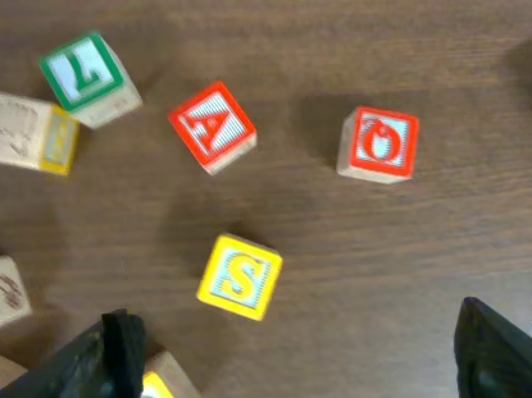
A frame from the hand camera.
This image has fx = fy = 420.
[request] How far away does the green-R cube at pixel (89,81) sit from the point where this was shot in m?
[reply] 0.190 meters
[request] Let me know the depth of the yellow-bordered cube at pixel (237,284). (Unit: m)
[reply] 0.186 meters
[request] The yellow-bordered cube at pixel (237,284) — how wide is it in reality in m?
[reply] 0.031 meters
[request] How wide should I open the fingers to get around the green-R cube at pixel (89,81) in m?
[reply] 0.032 meters
